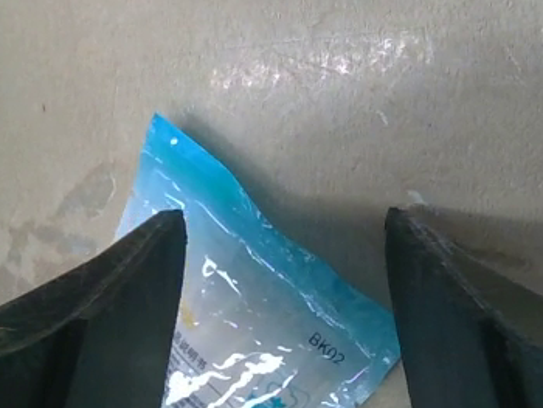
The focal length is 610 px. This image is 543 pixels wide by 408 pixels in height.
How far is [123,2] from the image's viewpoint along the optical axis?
0.616 ft

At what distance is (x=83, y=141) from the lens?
8.18 inches

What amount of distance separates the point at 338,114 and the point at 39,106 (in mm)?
118

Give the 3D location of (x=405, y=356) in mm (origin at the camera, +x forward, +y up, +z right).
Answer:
(124, -30, 27)

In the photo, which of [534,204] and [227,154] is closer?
[534,204]

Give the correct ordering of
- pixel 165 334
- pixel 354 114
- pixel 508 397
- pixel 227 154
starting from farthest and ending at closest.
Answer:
pixel 227 154, pixel 354 114, pixel 165 334, pixel 508 397

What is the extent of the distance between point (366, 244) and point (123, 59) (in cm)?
9.7

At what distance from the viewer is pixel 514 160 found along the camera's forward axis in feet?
0.44

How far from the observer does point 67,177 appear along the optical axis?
215 millimetres

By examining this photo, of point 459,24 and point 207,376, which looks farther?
point 207,376

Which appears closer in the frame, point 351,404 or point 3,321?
point 3,321

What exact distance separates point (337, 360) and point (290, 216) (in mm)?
40

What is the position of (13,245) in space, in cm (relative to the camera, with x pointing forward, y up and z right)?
(23.9, -1.6, -9.9)

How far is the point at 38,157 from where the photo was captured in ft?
0.73

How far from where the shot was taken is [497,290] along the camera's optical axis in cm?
9.3

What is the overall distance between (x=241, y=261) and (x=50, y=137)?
0.09 m

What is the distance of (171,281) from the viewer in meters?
0.13

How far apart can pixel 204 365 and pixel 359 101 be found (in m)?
0.09

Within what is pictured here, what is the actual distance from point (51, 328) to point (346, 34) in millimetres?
103

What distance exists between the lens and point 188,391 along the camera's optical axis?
0.18 metres

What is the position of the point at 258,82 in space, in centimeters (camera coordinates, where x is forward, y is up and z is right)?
(16.6, 3.3, -0.4)

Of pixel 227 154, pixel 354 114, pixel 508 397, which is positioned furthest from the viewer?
pixel 227 154

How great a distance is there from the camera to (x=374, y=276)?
15.9 centimetres
